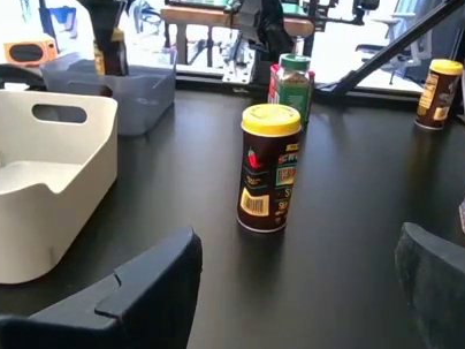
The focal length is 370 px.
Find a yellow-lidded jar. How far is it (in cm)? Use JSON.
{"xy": [272, 120], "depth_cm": 31.3}
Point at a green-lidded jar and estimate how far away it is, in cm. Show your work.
Location: (295, 83)
Endpoints: (276, 85), (311, 94)
Span in the image = √((311 − 276)² + (94 − 85)²) = 36 px
Real span ≈ 5.6 cm
Distance = focal length × real span ÷ span in the image = 370 × 5.6 ÷ 36 = 57.6 cm
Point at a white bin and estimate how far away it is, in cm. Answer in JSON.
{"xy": [5, 174], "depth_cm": 41.0}
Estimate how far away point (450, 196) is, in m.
0.471
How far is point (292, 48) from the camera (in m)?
0.700
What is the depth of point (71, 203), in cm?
31.0
